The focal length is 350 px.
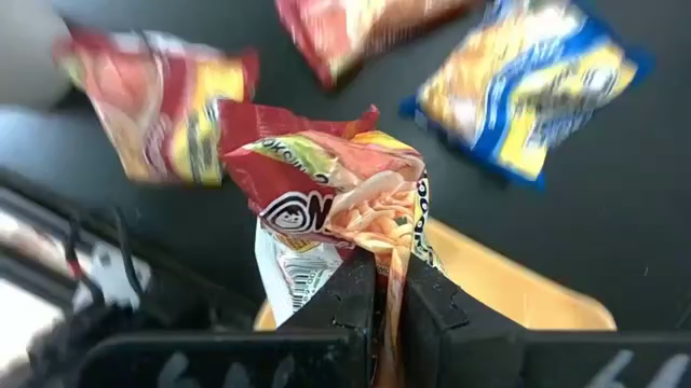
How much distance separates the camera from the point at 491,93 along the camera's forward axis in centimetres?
25.2

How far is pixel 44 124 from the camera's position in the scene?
0.999 feet

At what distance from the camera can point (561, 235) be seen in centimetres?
29.0

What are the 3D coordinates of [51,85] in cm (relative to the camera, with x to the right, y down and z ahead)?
(-25.3, -9.5, 29.5)

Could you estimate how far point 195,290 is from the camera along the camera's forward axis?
292 millimetres

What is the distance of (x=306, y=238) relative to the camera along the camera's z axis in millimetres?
104

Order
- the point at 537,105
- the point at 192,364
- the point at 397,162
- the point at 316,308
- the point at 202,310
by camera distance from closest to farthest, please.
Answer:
the point at 192,364
the point at 316,308
the point at 397,162
the point at 537,105
the point at 202,310

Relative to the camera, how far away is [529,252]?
0.960 ft

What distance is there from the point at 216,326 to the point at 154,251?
0.085 m

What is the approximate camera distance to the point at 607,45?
24.6 centimetres

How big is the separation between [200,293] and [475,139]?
0.830ft

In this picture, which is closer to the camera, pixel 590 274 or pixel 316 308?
pixel 316 308

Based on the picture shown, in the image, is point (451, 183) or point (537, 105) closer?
point (537, 105)

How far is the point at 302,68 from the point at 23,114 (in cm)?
25.1

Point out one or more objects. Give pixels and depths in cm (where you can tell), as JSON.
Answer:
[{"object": "yellow tray", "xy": [507, 281]}, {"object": "red packet", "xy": [323, 194], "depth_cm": 9.7}]

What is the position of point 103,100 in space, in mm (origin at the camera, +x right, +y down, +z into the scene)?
(-153, -60, 216)

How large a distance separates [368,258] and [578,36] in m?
0.255

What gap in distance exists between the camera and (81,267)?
0.294 m
